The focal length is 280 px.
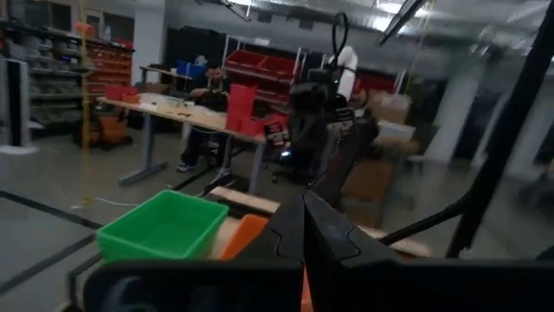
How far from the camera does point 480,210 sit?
0.699 m

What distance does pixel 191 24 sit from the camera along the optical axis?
4.898 meters

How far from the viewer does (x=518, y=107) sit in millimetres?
623

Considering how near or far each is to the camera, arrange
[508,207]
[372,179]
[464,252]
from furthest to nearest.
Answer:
1. [508,207]
2. [372,179]
3. [464,252]

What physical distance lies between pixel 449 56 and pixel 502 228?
2.761m

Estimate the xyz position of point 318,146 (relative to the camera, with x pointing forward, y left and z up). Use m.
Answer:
(0.518, -0.074, 0.022)

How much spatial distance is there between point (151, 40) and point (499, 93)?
591.8 cm

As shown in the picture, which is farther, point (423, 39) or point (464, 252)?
point (423, 39)

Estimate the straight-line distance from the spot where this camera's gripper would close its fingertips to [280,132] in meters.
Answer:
0.466

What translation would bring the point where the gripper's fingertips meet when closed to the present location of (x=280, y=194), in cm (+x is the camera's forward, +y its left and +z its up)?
(319.0, -1.2, -40.0)

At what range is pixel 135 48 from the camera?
16.158ft

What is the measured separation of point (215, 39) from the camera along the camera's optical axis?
4896 millimetres

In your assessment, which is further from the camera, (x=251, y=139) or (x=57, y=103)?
(x=57, y=103)

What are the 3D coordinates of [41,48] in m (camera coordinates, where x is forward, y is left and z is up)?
(3.268, 2.801, 1.292)

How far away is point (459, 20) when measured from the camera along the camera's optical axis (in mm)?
4296

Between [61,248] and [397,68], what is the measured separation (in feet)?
16.225

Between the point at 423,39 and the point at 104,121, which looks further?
the point at 423,39

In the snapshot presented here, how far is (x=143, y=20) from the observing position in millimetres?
4798

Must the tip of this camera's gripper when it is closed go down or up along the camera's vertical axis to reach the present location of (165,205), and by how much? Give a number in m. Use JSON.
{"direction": "down", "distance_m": 0.057}

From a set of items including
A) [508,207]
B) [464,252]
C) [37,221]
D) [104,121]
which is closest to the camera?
[464,252]

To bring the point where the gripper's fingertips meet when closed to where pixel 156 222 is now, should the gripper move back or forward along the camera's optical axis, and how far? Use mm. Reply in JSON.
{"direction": "forward", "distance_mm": 319}

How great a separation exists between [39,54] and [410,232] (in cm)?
426.5

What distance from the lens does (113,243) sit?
320 mm

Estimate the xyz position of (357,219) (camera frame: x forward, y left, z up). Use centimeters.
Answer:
(259.3, -73.0, -56.3)

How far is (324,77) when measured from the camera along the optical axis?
0.570 metres

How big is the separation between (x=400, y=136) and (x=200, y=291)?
2.552 meters

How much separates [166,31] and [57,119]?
2337mm
